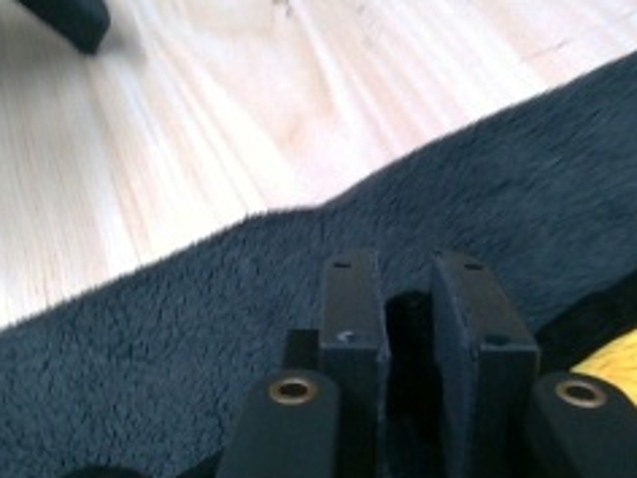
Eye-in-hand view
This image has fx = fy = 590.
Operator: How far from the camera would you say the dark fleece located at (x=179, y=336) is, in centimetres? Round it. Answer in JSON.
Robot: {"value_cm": 13}
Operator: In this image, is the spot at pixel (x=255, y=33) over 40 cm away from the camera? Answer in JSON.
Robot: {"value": false}
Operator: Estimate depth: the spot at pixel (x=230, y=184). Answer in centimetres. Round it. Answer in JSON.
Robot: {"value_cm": 17}
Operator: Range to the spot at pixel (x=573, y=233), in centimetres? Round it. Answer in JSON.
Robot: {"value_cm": 14}
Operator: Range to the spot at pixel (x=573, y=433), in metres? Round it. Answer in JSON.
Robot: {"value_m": 0.06}
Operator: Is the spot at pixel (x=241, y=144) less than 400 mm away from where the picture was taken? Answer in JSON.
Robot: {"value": true}
